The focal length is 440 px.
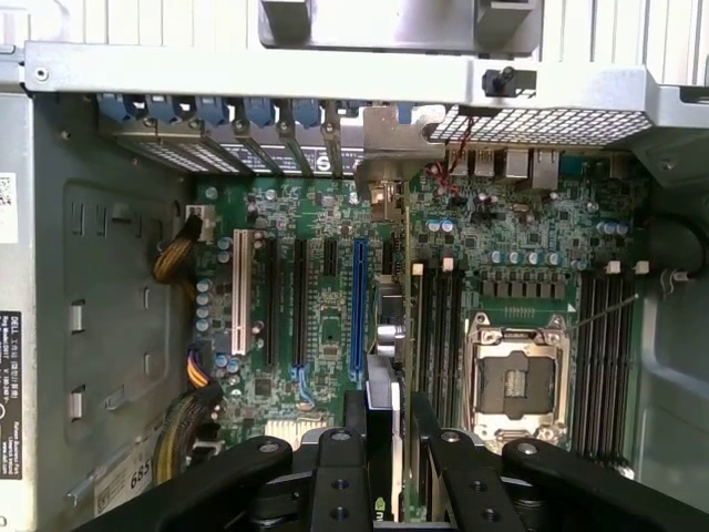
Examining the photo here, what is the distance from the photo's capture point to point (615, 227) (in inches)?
11.97

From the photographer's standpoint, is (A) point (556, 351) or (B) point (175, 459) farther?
(A) point (556, 351)

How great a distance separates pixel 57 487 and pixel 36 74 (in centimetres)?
16.1

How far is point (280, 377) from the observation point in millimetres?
311

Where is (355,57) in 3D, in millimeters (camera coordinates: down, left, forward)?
(-75, 0, 153)

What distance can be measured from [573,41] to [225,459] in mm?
360

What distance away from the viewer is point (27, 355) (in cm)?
16.4

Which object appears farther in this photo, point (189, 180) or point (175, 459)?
point (189, 180)

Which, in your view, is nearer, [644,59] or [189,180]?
[189,180]

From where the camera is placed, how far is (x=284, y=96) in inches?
6.14

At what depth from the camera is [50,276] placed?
0.171 m

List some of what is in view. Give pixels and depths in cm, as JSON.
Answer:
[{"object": "open CPU socket", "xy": [515, 382], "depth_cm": 31.2}]

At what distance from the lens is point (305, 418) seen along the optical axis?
1.026 feet

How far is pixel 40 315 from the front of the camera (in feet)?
0.546

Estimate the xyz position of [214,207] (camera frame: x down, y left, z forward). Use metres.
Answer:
(-0.043, 0.097, 0.301)

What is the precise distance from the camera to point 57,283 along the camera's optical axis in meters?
0.174

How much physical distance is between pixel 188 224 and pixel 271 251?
0.216 ft

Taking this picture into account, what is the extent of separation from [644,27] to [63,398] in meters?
0.431
